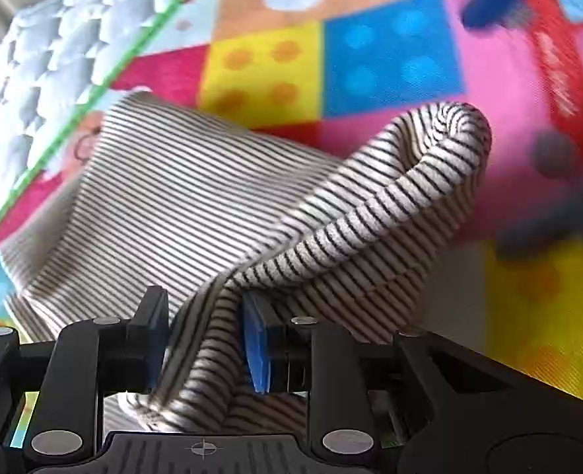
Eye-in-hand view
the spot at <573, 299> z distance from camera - 21 cm
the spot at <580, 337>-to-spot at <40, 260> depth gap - 6 cm
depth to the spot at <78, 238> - 27 cm
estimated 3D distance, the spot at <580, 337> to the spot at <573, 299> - 2 cm
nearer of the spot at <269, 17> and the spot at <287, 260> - the spot at <287, 260>
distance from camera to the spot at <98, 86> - 43 cm
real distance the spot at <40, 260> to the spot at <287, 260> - 18 cm
